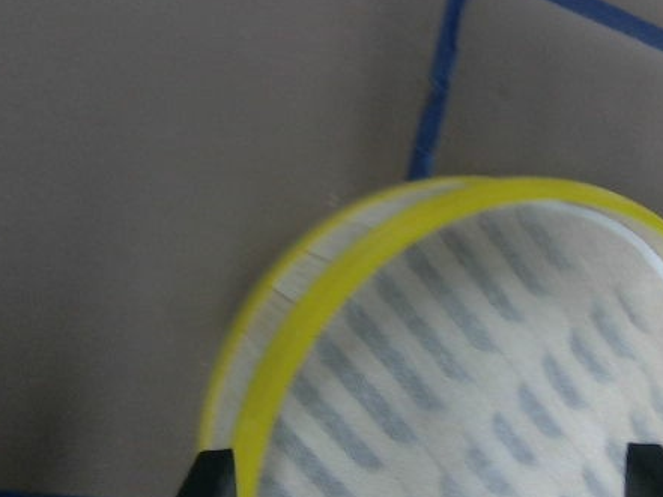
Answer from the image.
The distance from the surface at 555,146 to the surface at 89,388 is 8.4 in.
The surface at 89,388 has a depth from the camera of 10.1 in.
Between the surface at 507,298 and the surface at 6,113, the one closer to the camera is the surface at 6,113.
